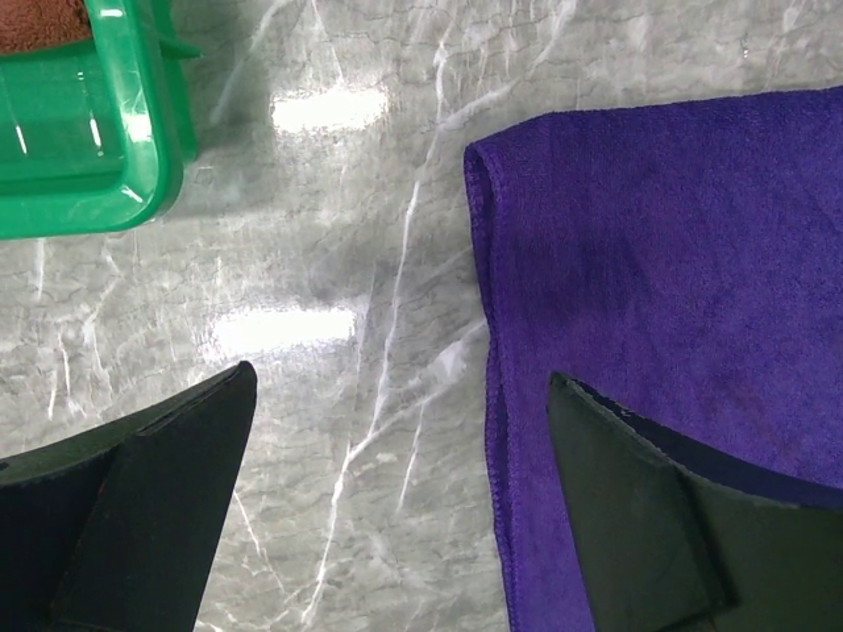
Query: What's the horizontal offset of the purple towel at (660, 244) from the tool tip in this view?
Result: Laterally, the purple towel lies away from the gripper tips by 100 millimeters to the right.
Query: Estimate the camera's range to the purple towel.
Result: Looking through the camera, the purple towel is about 203 millimeters away.
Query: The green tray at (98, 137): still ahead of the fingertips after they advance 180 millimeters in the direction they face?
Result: nope
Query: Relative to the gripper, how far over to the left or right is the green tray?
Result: The sideways correction needed to align the end effector with the green tray is 112 millimeters to the left.
